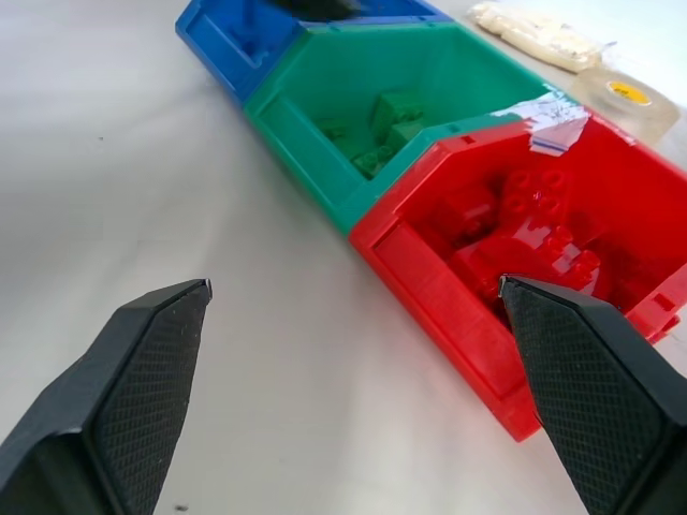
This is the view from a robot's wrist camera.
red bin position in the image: column 505, row 231
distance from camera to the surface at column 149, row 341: 0.070 metres
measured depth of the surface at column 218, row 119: 0.309 metres
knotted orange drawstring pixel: no knotted orange drawstring visible
